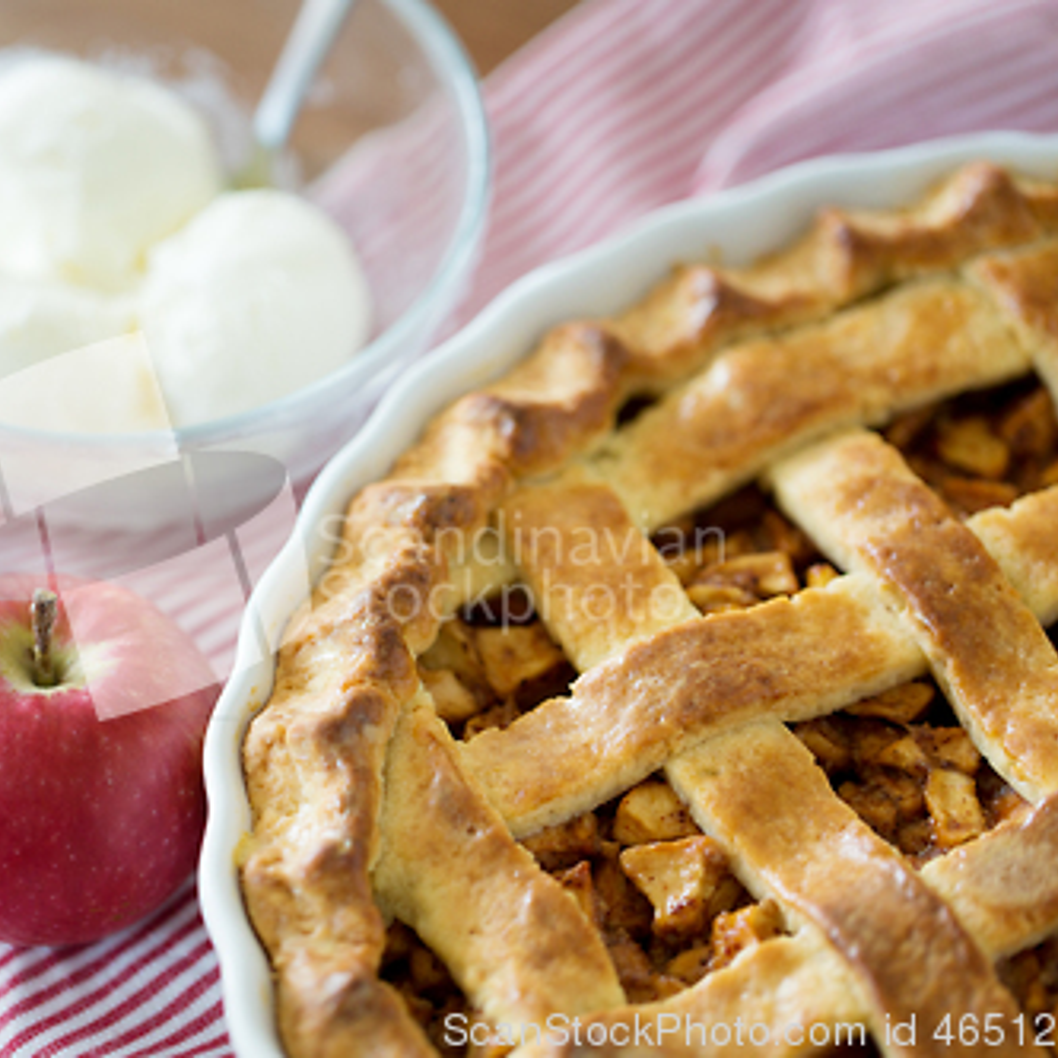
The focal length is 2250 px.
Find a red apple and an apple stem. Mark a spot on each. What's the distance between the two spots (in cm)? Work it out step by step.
Red apple: pixel (33, 757), depth ≈ 42.4 cm
Apple stem: pixel (42, 637), depth ≈ 43.8 cm
Gap across the image ≈ 2.2 cm
Depth gap = 43.8 - 42.4 = 1.4 cm
Total distance = √(gap across the image² + depth gap²) = √(2.2² + 1.4²) = 2.6 cm
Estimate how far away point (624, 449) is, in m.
0.448
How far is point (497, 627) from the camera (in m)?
0.432
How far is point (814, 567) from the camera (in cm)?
43.6
